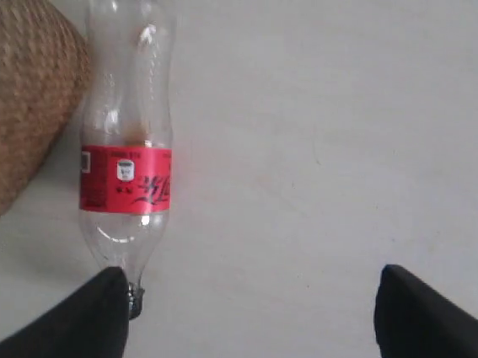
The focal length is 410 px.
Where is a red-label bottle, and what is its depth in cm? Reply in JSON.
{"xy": [126, 173], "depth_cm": 27.5}
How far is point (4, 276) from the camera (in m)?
0.335
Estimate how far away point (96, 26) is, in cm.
32.8
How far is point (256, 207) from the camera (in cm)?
33.6
